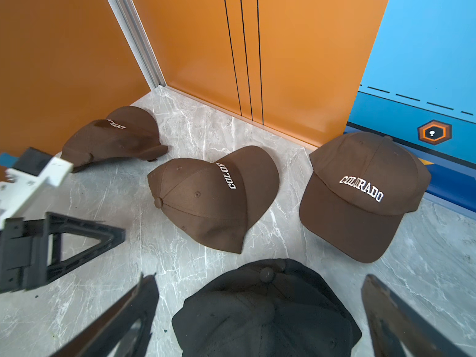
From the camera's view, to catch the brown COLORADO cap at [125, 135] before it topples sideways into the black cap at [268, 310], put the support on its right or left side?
right
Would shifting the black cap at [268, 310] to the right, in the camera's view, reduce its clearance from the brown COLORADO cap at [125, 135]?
no
